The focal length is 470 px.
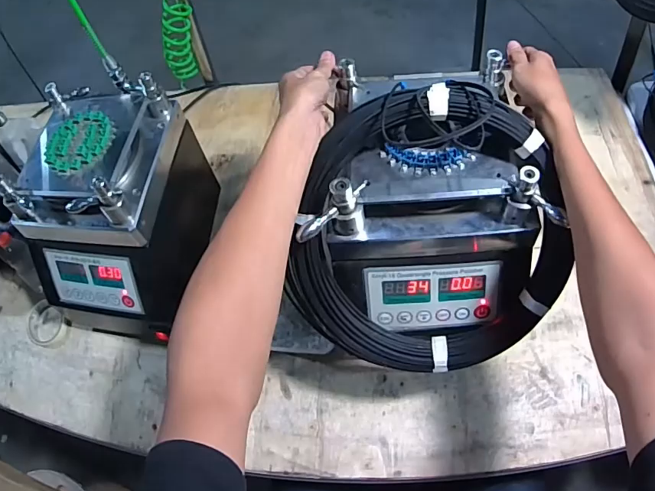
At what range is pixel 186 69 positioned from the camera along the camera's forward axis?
3.070 ft

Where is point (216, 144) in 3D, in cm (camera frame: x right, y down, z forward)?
(-21.9, -19.1, 88.7)

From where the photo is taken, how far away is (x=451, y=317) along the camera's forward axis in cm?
53.0

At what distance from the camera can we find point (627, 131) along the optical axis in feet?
2.429

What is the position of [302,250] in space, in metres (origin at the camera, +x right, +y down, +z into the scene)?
(-0.025, 0.005, 0.476)

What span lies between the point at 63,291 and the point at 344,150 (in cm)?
46.8

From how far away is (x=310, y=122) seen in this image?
18.13 inches

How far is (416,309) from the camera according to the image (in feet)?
1.742

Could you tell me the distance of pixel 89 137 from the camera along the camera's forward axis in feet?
1.781

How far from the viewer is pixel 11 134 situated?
0.785 metres

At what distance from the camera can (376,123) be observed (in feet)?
1.408

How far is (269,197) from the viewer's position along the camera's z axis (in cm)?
40.9

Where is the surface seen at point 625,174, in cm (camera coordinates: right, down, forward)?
(52.3, -10.0, 70.3)
